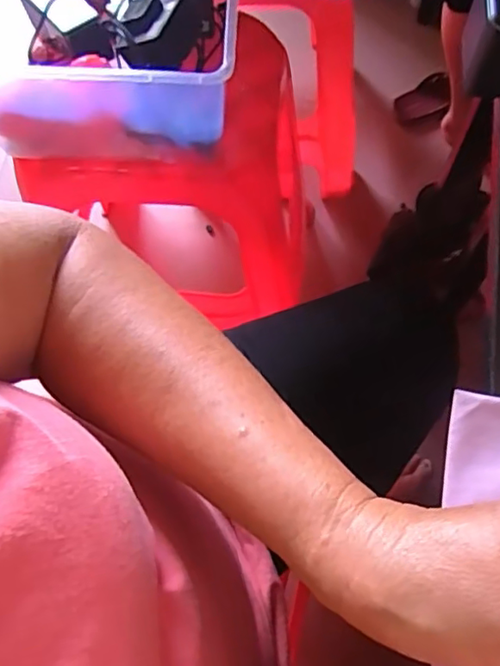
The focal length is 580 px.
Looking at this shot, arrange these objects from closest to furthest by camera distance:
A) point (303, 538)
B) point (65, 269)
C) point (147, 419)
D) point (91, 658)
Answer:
point (91, 658)
point (303, 538)
point (147, 419)
point (65, 269)

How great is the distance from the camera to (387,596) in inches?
7.25

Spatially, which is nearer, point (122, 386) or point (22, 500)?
point (22, 500)

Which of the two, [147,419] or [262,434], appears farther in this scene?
[147,419]

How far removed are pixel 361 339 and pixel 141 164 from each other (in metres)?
0.338

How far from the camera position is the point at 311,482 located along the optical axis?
0.219 meters

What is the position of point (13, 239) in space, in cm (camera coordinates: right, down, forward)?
(-10.4, -4.0, 27.2)

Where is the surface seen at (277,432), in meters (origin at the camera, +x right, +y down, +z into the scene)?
(0.012, 0.042, 0.236)

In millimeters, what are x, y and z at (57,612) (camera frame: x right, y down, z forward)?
(-60, 89, 184)

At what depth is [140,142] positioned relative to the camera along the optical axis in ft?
2.165

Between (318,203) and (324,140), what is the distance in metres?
0.141

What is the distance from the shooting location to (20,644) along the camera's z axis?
174 millimetres

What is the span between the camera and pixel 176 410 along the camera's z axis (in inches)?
10.03

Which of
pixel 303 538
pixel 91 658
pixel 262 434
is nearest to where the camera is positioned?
pixel 91 658

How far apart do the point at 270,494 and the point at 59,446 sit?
7.9cm

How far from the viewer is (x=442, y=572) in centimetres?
17.9

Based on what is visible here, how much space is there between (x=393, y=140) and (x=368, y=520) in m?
1.240

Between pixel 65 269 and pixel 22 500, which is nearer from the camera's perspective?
pixel 22 500

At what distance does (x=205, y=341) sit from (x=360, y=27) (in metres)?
1.360

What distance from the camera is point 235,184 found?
718 mm

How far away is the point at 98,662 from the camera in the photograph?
0.186 m

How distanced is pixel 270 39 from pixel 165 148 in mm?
196

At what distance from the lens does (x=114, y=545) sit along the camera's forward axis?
208 millimetres
